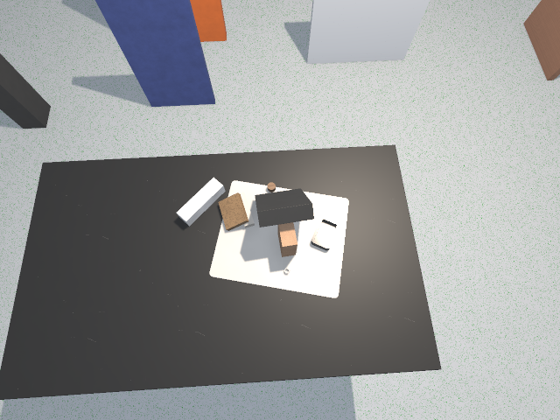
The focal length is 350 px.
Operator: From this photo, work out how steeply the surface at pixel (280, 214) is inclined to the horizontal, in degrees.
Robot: 37
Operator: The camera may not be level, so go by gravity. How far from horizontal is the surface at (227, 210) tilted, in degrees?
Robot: 22
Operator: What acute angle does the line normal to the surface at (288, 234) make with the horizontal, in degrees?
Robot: 90
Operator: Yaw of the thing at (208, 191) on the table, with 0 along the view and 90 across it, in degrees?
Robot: 40
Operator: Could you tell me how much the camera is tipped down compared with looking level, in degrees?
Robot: 69
